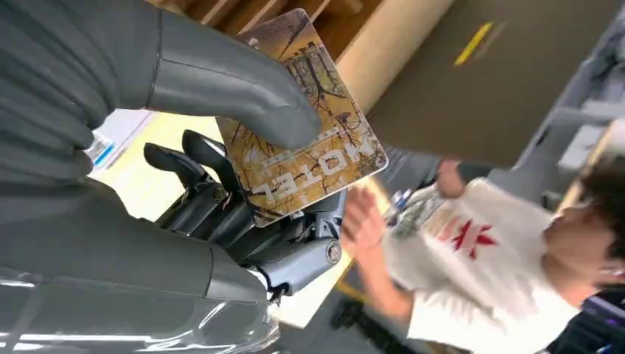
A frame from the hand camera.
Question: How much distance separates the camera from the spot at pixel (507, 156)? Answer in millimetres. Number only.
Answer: 288

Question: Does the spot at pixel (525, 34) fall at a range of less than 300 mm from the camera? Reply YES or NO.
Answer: NO

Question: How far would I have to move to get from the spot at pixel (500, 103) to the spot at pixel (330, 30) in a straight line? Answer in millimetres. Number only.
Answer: 199

